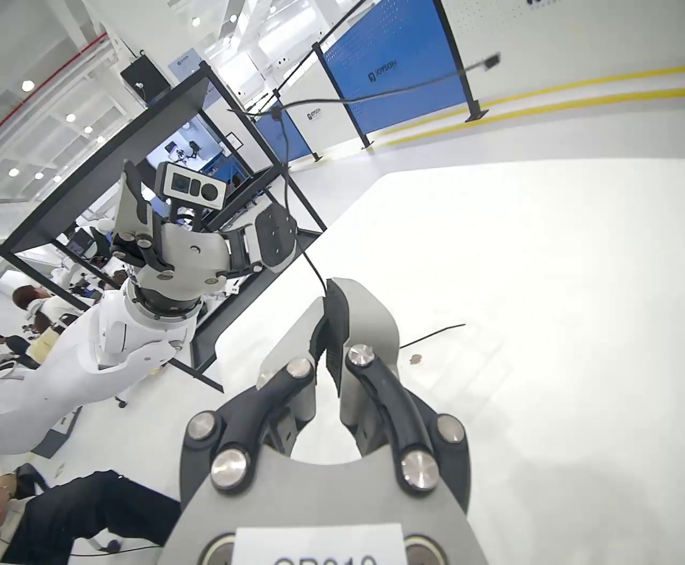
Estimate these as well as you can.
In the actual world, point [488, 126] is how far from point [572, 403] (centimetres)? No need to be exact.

229 cm.

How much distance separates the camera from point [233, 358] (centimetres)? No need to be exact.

48 cm.

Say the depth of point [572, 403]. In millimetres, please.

181 mm.

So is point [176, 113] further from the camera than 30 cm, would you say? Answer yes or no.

Yes.

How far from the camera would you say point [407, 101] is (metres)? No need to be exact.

2.35 m.

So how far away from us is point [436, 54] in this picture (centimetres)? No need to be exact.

181 cm.

